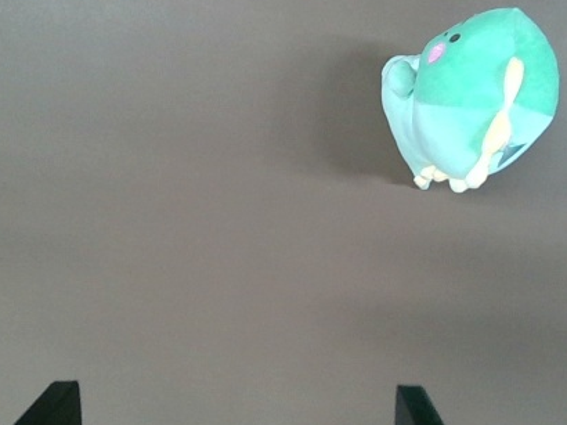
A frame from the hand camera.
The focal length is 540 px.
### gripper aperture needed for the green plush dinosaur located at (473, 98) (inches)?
4 inches

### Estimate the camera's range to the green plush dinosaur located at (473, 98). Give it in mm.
377 millimetres

